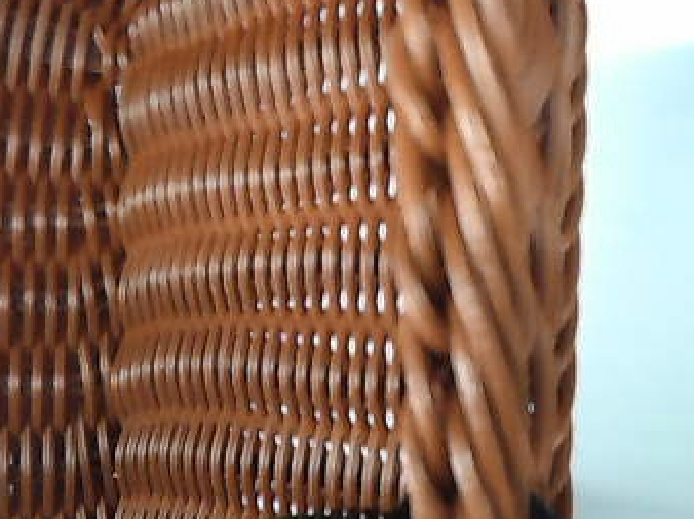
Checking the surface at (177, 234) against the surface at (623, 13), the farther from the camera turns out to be the surface at (623, 13).
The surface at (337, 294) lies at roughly 8 inches from the camera.
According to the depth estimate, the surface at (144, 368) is 10 inches from the camera.
